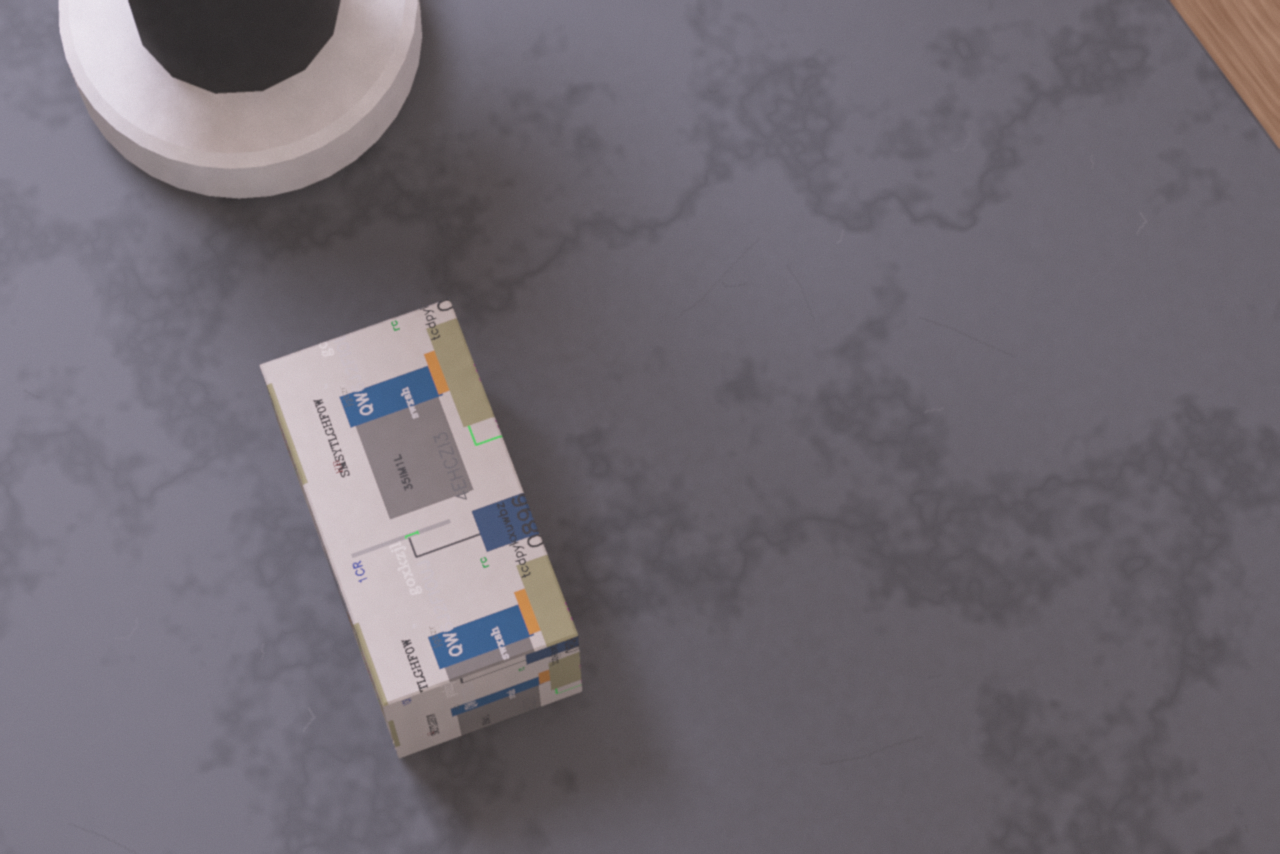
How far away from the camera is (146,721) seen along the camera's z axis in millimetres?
1152

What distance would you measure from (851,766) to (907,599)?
62 mm

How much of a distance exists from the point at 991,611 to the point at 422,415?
21.0 centimetres

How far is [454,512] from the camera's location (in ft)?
3.601

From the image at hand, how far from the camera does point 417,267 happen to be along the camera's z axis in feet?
3.951

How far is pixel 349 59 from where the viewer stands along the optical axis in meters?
1.191

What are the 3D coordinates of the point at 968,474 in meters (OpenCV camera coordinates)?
(0.114, 0.016, 1.180)

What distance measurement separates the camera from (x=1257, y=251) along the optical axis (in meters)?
1.206

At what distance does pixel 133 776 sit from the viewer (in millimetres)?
1146

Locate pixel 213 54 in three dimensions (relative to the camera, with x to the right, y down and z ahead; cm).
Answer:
(-14.5, -12.6, 115.7)

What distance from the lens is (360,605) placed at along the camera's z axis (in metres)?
1.088

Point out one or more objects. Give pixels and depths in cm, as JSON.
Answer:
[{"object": "box", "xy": [425, 527], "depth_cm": 109.6}]

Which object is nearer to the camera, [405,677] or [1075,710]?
[405,677]

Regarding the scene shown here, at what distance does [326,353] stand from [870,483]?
198 mm

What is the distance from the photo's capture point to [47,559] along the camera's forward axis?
1.170m

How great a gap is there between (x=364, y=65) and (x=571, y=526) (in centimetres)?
17.7

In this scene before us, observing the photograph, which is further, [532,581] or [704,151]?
[704,151]
